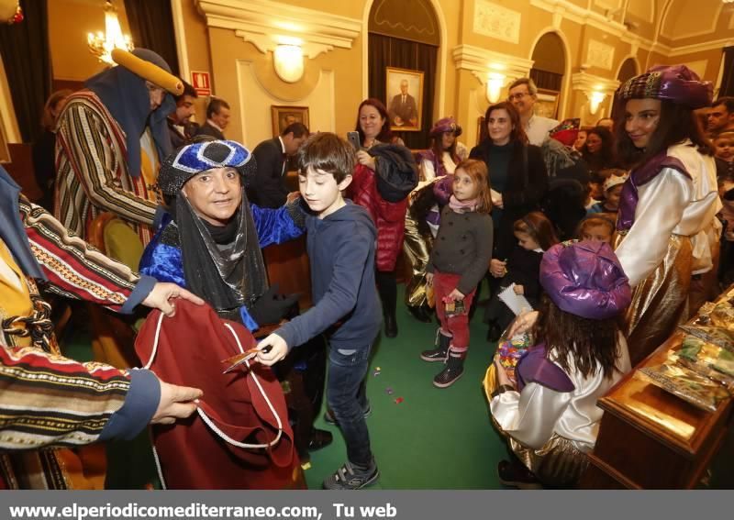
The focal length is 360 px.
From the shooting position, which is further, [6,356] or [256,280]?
[256,280]

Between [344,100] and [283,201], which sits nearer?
[283,201]

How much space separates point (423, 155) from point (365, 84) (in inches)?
151

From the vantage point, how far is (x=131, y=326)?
4.78ft

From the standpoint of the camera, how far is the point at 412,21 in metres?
7.11

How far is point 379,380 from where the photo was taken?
2701 mm

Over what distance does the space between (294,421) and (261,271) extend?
88 cm

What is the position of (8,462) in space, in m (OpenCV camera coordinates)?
(-0.89, 0.50, 0.89)

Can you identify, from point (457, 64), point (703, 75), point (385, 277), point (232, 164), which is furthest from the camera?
point (703, 75)

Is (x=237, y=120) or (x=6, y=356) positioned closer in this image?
(x=6, y=356)

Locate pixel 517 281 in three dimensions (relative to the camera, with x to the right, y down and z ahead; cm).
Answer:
(120, 17, 287)

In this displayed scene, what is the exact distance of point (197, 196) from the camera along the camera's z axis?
1458 mm

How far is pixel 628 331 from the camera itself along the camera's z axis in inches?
74.0

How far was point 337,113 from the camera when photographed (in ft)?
21.3

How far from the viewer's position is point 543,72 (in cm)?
998

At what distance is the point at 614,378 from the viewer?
4.97 ft

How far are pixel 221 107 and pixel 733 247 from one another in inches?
229

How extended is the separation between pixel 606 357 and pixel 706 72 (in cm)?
1809

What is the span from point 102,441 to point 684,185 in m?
2.30

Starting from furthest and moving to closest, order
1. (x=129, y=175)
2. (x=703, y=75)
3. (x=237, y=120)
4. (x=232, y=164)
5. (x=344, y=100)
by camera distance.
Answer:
(x=703, y=75) → (x=344, y=100) → (x=237, y=120) → (x=129, y=175) → (x=232, y=164)

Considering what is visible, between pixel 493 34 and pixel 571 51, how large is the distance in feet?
12.7

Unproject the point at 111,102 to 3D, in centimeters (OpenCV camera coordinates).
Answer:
(-140, -86, 196)

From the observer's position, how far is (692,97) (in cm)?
164
